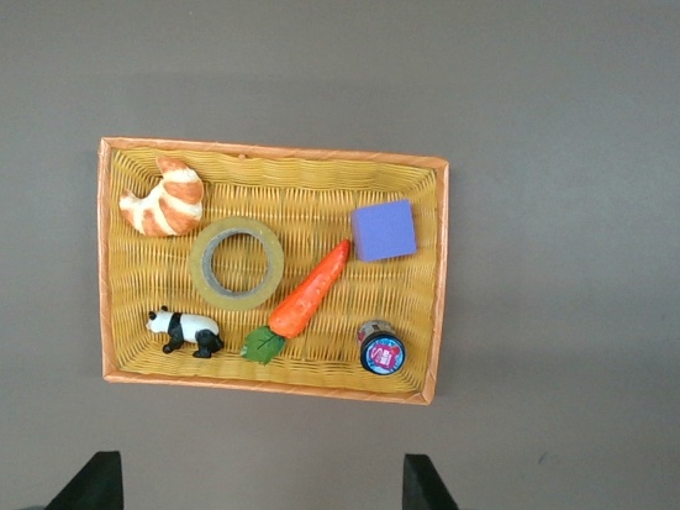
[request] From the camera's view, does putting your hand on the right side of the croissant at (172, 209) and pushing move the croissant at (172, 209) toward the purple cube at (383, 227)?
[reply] No.
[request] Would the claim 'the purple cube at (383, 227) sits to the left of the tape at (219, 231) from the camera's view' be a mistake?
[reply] Yes.
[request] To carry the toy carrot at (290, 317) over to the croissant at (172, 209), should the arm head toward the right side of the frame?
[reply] No.
